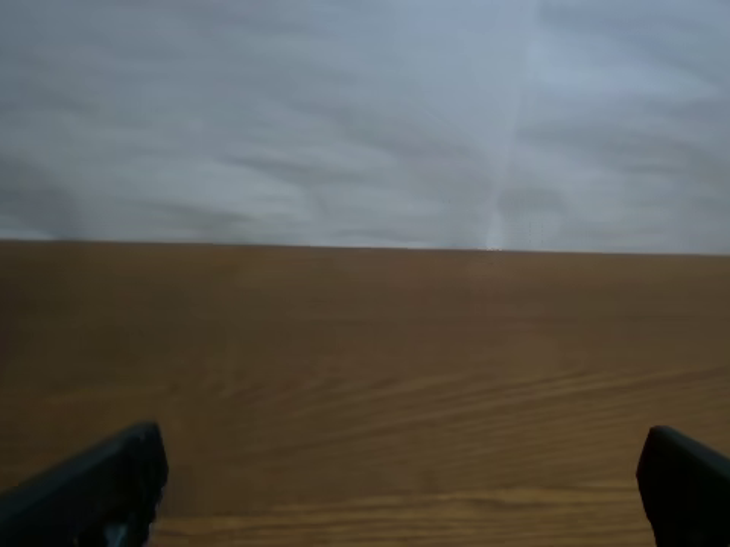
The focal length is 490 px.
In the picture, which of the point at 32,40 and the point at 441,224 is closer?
the point at 32,40

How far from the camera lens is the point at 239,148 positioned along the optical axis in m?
0.59

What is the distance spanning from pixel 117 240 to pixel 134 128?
146mm

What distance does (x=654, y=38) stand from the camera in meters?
0.57

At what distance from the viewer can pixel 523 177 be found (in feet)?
2.11

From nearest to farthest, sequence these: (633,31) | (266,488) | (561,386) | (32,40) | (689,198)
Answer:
(266,488), (561,386), (32,40), (633,31), (689,198)

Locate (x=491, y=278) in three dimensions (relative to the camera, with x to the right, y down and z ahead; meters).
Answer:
(0.161, 0.007, 0.616)

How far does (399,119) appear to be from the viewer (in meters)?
0.59

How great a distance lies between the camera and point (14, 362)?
42.8 cm

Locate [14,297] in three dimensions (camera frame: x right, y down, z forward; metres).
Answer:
(-0.349, 0.024, 0.512)

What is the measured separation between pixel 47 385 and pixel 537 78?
1.939ft

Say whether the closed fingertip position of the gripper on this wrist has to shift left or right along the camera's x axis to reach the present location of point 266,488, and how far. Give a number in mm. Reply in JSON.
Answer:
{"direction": "left", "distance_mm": 71}

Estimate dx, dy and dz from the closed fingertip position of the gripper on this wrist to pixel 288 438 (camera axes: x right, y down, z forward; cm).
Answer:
(-6.3, 8.7, 27.6)

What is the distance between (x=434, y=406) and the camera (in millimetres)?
410

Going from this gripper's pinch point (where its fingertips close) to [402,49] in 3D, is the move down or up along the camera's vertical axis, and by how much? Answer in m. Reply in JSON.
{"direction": "up", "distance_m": 0.290}

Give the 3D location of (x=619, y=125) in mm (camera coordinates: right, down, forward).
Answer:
(332, -193, 619)

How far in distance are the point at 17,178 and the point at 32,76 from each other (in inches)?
4.72

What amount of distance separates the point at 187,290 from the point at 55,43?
28.7 centimetres

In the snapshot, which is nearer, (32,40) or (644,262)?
(32,40)

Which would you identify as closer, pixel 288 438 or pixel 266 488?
pixel 266 488

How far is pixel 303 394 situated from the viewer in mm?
414

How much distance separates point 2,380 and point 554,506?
1.420ft

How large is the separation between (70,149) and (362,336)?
0.40 meters

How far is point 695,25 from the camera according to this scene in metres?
0.57

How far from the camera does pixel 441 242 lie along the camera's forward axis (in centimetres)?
67.9

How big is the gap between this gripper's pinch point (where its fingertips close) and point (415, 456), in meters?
0.29

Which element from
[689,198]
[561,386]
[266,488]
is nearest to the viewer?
[266,488]
